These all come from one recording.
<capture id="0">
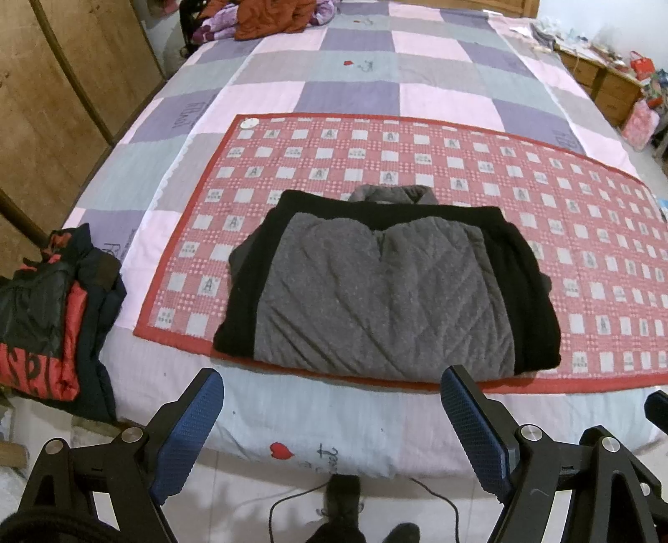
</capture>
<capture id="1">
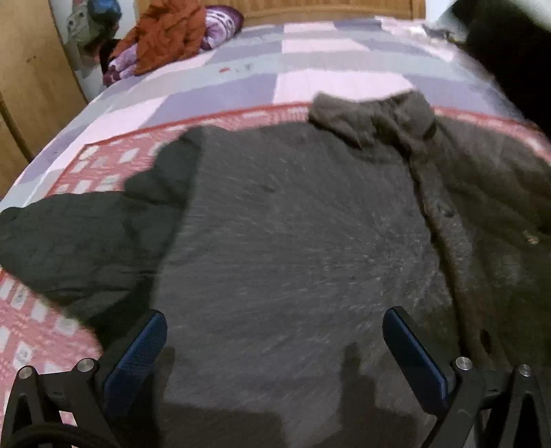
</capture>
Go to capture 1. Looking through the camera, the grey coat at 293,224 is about 174 mm away.
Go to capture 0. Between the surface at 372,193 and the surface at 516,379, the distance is 455 mm.
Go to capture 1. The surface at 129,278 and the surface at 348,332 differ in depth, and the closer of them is the surface at 348,332.
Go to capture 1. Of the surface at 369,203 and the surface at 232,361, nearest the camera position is the surface at 232,361.
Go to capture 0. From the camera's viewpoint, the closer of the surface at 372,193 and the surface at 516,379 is the surface at 516,379.
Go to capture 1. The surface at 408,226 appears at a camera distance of 157 mm.
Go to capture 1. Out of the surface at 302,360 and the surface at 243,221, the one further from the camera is the surface at 243,221.
